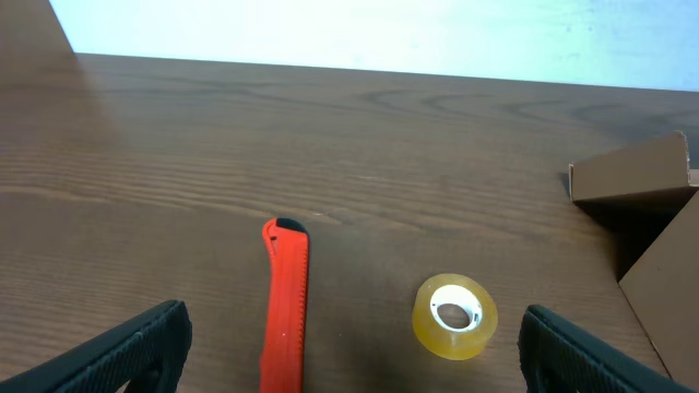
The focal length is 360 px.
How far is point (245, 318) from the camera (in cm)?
24.7
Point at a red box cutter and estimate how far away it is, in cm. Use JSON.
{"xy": [285, 235], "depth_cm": 28.3}
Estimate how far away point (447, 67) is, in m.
0.546
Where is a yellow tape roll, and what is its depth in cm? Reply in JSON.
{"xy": [452, 343], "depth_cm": 22.2}
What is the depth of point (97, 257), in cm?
28.3
